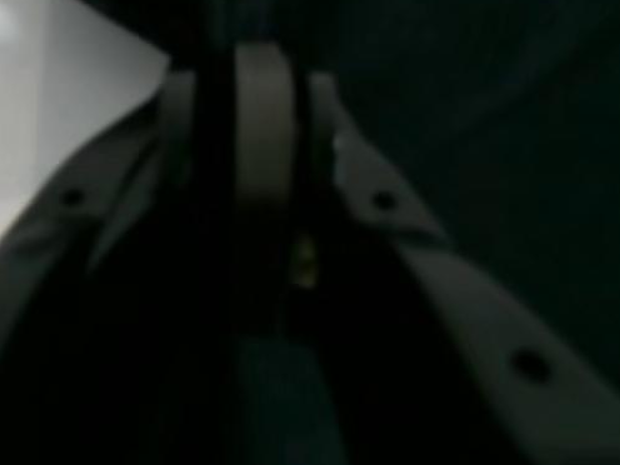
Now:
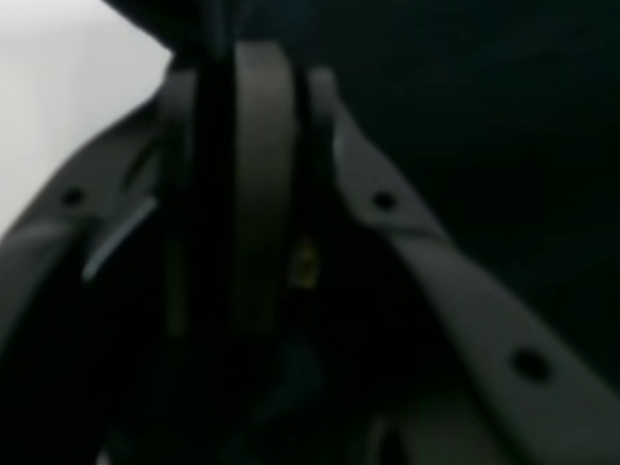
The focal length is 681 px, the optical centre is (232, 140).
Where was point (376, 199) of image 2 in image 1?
on the gripper
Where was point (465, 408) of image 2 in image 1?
on the gripper
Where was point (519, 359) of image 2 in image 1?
on the gripper
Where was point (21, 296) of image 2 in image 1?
on the gripper
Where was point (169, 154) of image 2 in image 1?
on the gripper
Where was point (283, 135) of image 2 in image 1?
on the gripper
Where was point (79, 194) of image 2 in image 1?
on the gripper
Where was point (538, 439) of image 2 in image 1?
on the gripper
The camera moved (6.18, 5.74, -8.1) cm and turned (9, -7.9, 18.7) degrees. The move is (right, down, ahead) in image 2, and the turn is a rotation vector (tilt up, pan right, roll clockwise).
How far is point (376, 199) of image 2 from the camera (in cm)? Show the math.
Same point in image 1: it moves with the camera, so can't triangulate
Depth by eye ≈ 9.1 cm
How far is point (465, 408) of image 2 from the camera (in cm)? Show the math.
Same point in image 1: it moves with the camera, so can't triangulate
Depth by eye ≈ 6.2 cm
